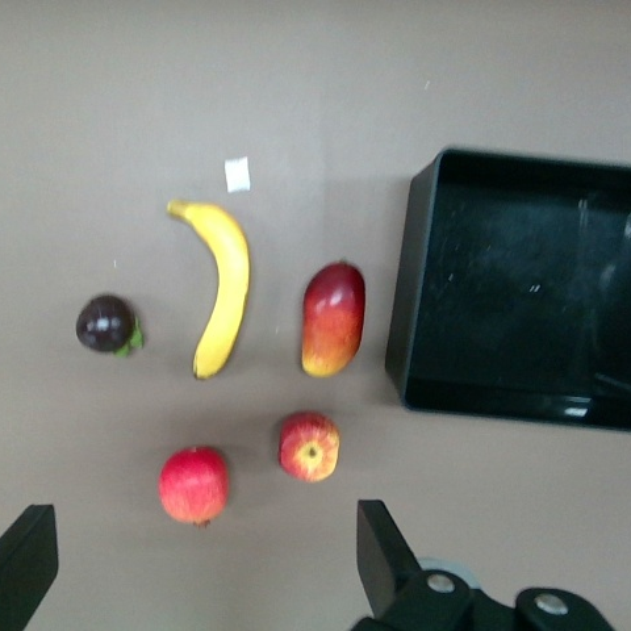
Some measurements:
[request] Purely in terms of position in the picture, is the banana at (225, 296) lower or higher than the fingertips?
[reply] Higher
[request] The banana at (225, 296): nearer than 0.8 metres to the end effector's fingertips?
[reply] Yes
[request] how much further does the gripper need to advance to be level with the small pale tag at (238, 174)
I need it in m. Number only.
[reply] 0.391
